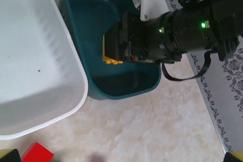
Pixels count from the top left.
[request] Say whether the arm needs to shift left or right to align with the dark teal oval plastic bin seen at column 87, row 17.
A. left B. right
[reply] A
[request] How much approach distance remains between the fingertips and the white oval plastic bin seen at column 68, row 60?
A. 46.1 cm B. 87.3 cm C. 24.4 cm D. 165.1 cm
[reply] C
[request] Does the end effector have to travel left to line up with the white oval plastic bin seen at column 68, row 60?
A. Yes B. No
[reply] A
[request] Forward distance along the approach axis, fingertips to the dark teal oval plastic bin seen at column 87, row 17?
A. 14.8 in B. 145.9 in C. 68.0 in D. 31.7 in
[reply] A
